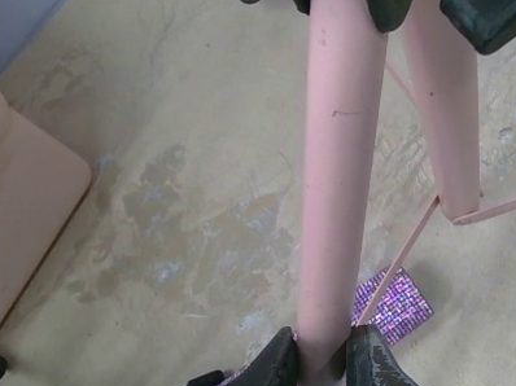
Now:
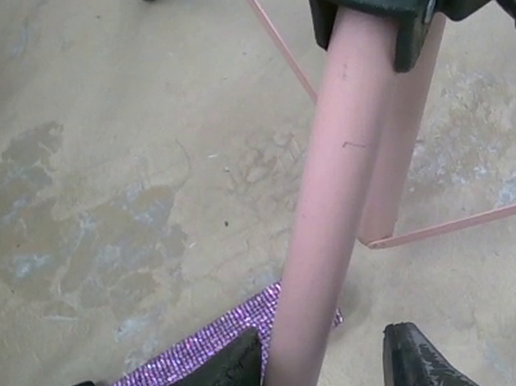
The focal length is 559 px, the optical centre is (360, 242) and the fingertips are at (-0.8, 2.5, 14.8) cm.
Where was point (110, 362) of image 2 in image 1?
[234, 353]
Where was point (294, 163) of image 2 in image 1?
[385, 162]
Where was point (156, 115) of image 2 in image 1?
[260, 129]
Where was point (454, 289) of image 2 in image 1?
out of view
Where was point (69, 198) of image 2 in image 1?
[194, 211]
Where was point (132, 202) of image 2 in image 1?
[245, 211]
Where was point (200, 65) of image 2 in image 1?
[295, 78]
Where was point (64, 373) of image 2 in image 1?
[199, 363]
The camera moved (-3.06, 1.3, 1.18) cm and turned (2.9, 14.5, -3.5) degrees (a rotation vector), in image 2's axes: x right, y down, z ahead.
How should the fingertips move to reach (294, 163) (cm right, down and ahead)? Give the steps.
Match in image 1: (385, 162)
Lens distortion: small
Corrected for the turn = (385, 162) rotated by (-2.9, -14.5, 3.5) degrees = (246, 187)
Parallax in x = 246 − 294 = -48 px
Pixels from centre = 246 − 360 = -114 px
Depth = (focal length × move right − pixels from centre × move ahead) / parallax = (559 × (-3.06) − (-114) × 1.18) / (-48) = (-1710.54 − (-134.52)) / (-48) = -1576.02 / (-48) = 32.8 cm
Right of the camera = (x − centre x) × depth / focal length = (294 − 360) × 32.8 / 559 = -3.9 cm
Down from the camera = (y − centre y) × depth / focal length = (163 − 242) × 32.8 / 559 = -4.6 cm
From the fingertips = (right, down, depth) − fingertips = (-3.9, -4.6, 32.8) − (-0.8, 2.5, 14.8) = (-3.1, -7.1, 18.0) cm
If I closed now, would that point be between the fingertips? no
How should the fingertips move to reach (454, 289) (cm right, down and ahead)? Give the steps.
Match in image 1: out of view, so can't triangulate
Depth ≈ 31.0 cm
Right of the camera = (x − centre x) × depth / focal length = (454 − 360) × 31.0 / 559 = 5.2 cm
Down from the camera = (y − centre y) × depth / focal length = (289 − 242) × 31.0 / 559 = 2.6 cm
From the fingertips = (right, down, depth) − fingertips = (5.2, 2.6, 31.0) − (-0.8, 2.5, 14.8) = (6.0, 0.1, 16.2) cm
If I closed now, would that point be between the fingertips? no
